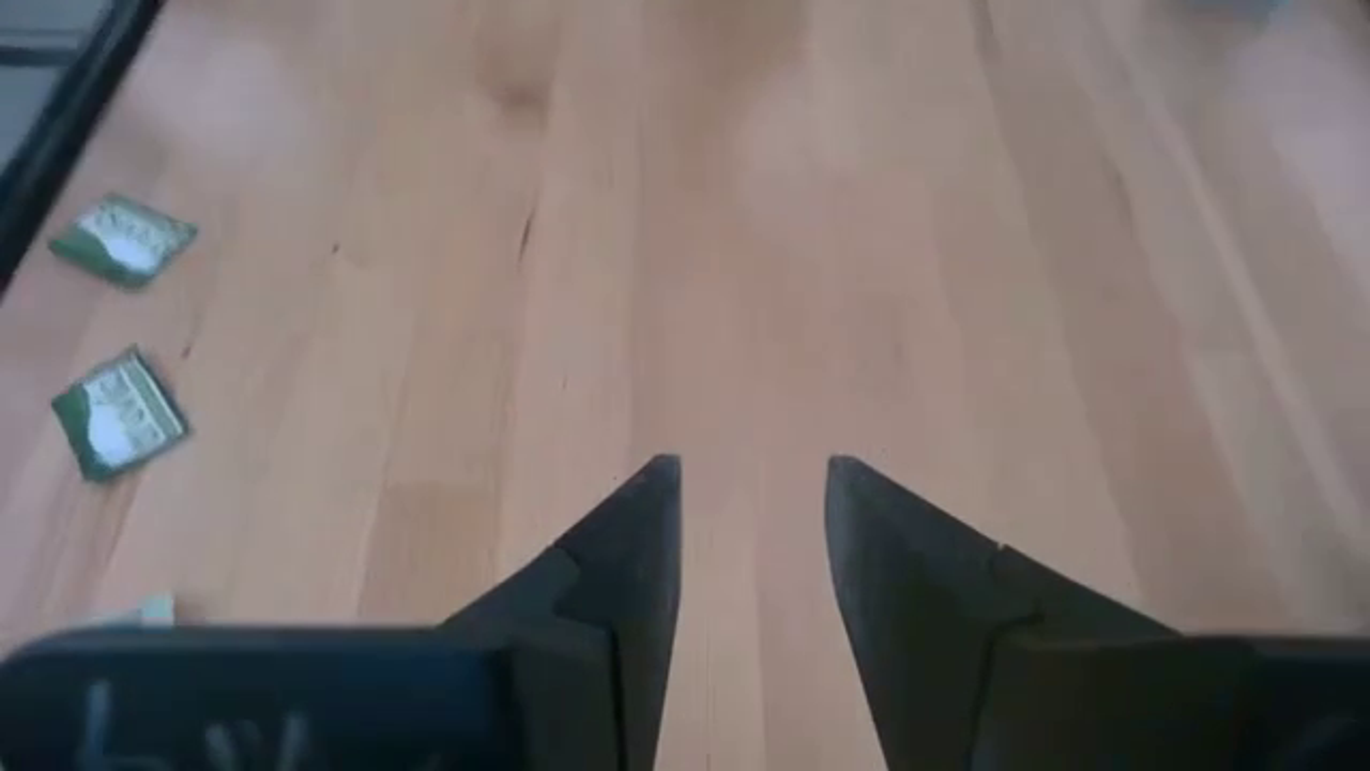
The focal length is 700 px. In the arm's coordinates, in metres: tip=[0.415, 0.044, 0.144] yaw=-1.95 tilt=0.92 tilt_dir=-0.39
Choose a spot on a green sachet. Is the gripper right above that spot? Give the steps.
Green sachet: pixel (116, 410)
Going straight down, the gripper lands at: (711, 672)
Gap right in the picture ≈ -0.237 m
Gap up in the picture ≈ 0.096 m
Picture right, in the arm's axes = (cos(yaw), sin(yaw)) = (cos(-1.95), sin(-1.95)) = (-0.370, -0.929)
Picture up, in the arm's axes = (-sin(yaw), cos(yaw)) = (0.929, -0.370)
Move = gap right · picture right + gap up · picture up = -0.237 · (-0.370, -0.929) + 0.096 · (0.929, -0.370) = (0.177, 0.185) m
New position = tip + move = (0.415, 0.044) + (0.177, 0.185) = (0.592, 0.229) m
Distance to move = √(0.177² + 0.185²) = 0.256 m
Lined up (within 0.02 m)? 0.256 ≥ 0.02, so no
